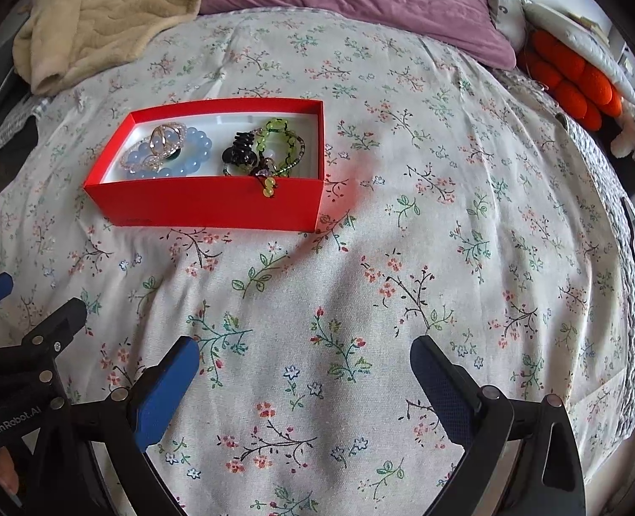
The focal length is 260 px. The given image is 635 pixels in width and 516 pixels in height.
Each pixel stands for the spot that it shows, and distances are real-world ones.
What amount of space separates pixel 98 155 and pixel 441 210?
0.376m

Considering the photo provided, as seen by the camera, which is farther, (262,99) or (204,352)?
(262,99)

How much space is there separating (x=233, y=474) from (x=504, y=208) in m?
0.341

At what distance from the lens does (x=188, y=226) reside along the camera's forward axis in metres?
0.188

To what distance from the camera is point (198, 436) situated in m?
0.124

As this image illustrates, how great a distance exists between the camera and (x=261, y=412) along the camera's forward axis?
0.139 metres

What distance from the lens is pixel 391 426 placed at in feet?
0.450

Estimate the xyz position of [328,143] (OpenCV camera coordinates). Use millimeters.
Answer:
(12, -115, 243)

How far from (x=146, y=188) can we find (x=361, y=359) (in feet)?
0.602

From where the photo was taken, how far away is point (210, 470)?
114 mm

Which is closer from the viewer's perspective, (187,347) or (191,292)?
(187,347)

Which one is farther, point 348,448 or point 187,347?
point 348,448

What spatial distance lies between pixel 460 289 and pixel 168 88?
0.423 metres

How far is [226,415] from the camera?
0.441 feet

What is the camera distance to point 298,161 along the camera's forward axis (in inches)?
6.36

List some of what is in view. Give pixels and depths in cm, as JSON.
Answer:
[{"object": "yellow bead charm", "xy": [269, 184], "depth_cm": 14.2}]

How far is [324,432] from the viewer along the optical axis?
135mm

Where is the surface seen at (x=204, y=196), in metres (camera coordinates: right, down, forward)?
(-0.073, -0.041, 0.156)
